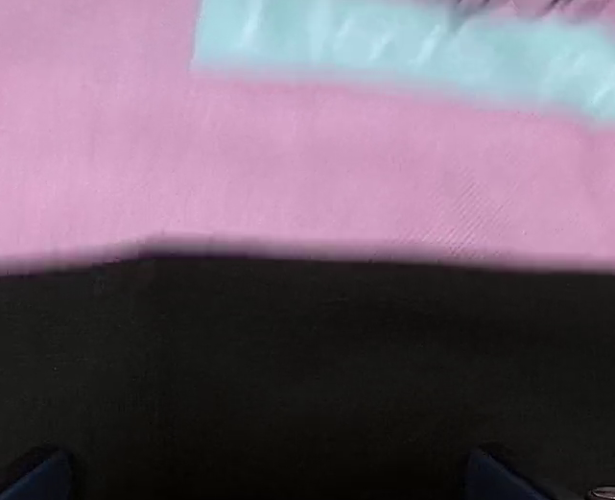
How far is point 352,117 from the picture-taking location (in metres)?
0.22

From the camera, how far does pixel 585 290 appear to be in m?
0.20

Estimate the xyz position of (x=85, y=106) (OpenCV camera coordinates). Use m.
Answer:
(-0.066, -0.043, 0.202)

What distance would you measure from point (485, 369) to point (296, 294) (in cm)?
5.2

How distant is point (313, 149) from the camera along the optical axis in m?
0.21

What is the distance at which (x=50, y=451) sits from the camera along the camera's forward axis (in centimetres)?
12.6

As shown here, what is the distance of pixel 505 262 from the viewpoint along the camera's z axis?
0.670 feet

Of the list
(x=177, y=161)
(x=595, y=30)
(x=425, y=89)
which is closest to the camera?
(x=177, y=161)

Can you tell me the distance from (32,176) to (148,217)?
0.04 meters

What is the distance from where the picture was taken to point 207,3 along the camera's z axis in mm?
229

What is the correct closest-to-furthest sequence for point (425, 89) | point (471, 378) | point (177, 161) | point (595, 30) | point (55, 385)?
1. point (55, 385)
2. point (471, 378)
3. point (177, 161)
4. point (425, 89)
5. point (595, 30)

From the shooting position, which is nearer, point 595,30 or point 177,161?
point 177,161

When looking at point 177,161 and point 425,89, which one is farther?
point 425,89

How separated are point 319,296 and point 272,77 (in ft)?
0.27

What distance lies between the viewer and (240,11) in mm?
230

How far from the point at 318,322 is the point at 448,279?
0.135 feet

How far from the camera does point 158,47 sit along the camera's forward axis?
0.22m

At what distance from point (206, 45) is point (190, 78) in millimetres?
15

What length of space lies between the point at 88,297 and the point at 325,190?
0.269ft

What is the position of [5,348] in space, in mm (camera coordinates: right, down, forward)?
(-65, 21, 142)

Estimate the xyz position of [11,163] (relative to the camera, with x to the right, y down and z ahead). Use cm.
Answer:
(-8.4, -2.5, 18.9)

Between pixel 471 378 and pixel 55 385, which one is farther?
pixel 471 378

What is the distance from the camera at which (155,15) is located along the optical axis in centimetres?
22.2
